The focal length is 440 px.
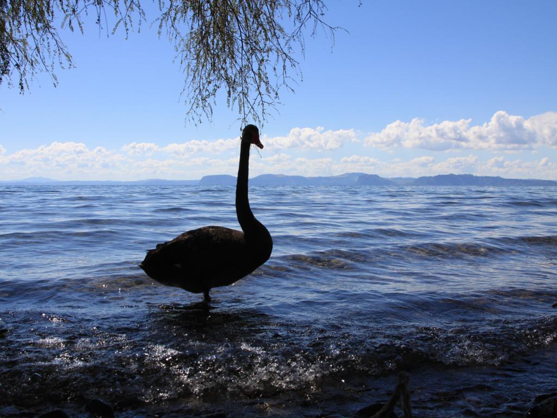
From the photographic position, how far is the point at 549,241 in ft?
37.7

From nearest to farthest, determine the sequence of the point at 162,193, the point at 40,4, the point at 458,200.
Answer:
1. the point at 40,4
2. the point at 458,200
3. the point at 162,193

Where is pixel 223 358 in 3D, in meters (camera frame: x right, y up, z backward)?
(-0.45, -1.23, -3.66)

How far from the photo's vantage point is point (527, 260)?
29.8 ft

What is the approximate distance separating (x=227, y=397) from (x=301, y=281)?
4.14 metres

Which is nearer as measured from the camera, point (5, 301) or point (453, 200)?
point (5, 301)

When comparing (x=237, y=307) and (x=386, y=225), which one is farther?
(x=386, y=225)

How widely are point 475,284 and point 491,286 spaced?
23 centimetres

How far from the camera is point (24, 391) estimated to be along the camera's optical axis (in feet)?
9.99

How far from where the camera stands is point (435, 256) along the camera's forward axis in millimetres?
9531

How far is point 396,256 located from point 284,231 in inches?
158

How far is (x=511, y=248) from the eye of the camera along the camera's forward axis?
10.4 metres

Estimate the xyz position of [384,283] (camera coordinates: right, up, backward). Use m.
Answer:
(1.64, -1.15, -6.88)

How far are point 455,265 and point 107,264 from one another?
649 cm

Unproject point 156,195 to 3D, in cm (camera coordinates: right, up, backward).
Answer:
(-923, 105, -3378)

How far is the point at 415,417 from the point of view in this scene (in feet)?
9.07

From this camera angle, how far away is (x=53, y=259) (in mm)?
8367

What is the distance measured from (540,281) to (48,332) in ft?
22.5

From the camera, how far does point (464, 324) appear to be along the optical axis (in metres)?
4.77

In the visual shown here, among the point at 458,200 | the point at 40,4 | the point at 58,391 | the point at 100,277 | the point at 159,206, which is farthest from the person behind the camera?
the point at 458,200

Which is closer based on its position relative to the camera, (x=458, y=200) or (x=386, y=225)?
(x=386, y=225)

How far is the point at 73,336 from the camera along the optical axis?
412 cm

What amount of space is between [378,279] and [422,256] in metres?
2.68
